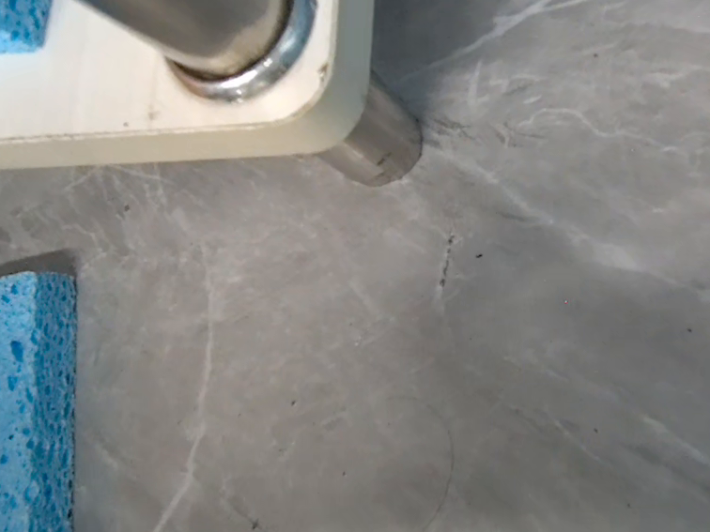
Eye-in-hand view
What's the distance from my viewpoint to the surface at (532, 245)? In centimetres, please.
It's about 15.9 centimetres away.
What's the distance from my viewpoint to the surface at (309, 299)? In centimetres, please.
It's about 18.5 centimetres away.
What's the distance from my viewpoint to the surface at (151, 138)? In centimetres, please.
It's about 13.0 centimetres away.
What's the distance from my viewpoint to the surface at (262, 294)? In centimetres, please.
It's about 19.1 centimetres away.
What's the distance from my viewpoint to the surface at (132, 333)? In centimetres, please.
It's about 20.9 centimetres away.
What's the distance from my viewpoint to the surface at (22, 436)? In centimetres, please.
It's about 20.2 centimetres away.
